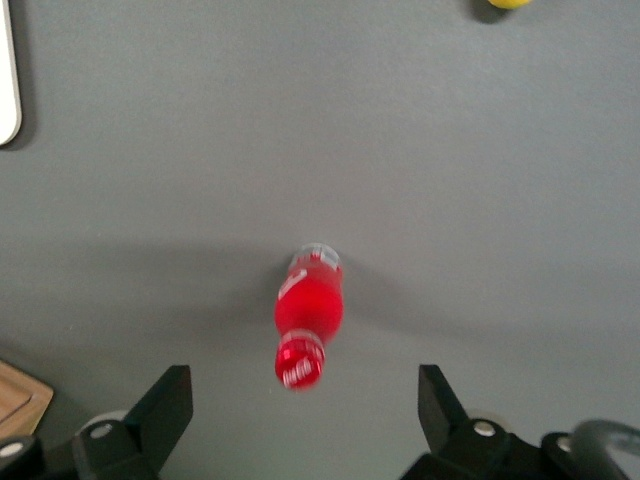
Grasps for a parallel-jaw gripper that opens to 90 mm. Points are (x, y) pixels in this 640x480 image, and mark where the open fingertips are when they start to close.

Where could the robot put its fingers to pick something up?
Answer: [[262, 328], [343, 338]]

